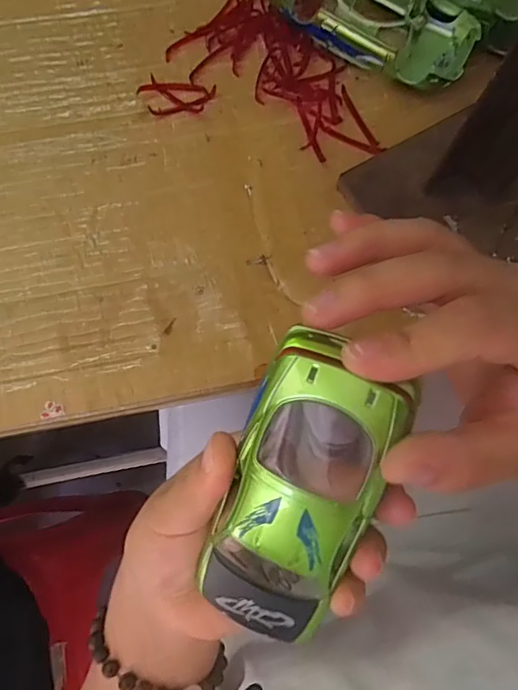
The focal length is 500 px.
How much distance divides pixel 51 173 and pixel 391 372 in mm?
251

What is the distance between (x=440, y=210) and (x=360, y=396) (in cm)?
18.8

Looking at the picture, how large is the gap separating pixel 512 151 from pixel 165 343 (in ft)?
0.68

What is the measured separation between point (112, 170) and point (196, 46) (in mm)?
105

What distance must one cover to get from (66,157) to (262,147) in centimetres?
12.0

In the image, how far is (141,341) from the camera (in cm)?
28.0

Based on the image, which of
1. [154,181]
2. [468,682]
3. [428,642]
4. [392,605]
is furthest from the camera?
[154,181]

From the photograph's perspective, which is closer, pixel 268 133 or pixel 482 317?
pixel 482 317

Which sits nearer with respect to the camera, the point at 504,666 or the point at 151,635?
the point at 504,666

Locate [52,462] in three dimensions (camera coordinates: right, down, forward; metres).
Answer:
(-0.436, 0.247, 1.051)

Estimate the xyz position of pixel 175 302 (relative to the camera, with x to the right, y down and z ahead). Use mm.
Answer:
(-48, -24, 284)

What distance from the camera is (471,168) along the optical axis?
0.28m

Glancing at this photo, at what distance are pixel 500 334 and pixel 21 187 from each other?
277mm

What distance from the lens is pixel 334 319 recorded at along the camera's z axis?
0.508 feet

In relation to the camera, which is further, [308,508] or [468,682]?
[468,682]

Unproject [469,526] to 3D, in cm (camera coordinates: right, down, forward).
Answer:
(19.5, 16.8, 46.7)

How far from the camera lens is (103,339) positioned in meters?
0.28

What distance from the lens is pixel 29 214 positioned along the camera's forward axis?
0.964 ft

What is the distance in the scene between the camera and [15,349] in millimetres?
274

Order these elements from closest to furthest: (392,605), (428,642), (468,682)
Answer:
(468,682), (428,642), (392,605)

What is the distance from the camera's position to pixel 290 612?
0.19 metres

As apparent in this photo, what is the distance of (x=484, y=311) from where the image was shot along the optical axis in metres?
0.14

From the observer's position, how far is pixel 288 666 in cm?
23.4
